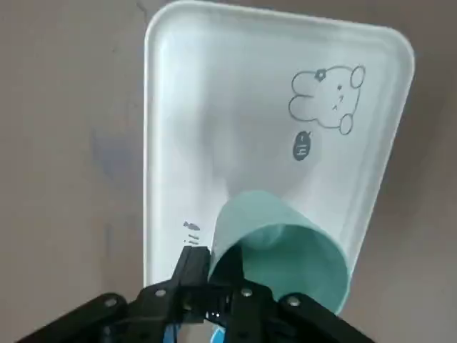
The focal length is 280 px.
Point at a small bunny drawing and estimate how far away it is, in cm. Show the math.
Pixel: (328, 96)
Edge pixels: (291, 86), (357, 101)
Apparent span = √((357 - 291)² + (101 - 86)²) = 68 px
Actual span ≈ 6.2 cm
Distance = focal length × actual span / apparent span = 280 × 6.2 / 68 = 25.5 cm
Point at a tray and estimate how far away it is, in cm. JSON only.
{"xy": [271, 121], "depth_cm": 24.5}
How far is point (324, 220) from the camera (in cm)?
28.3
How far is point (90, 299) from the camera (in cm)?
29.9
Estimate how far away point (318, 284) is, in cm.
16.3
